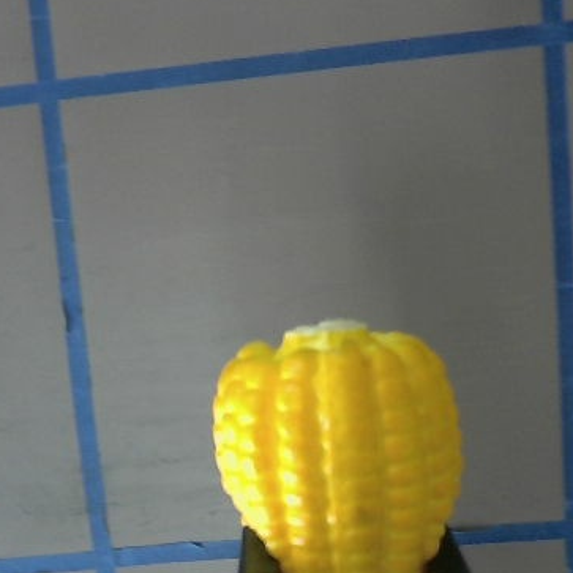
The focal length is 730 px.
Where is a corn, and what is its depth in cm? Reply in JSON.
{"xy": [338, 422], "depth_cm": 14.1}
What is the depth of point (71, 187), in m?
0.355
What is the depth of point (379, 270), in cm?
35.0
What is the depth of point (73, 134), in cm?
35.2
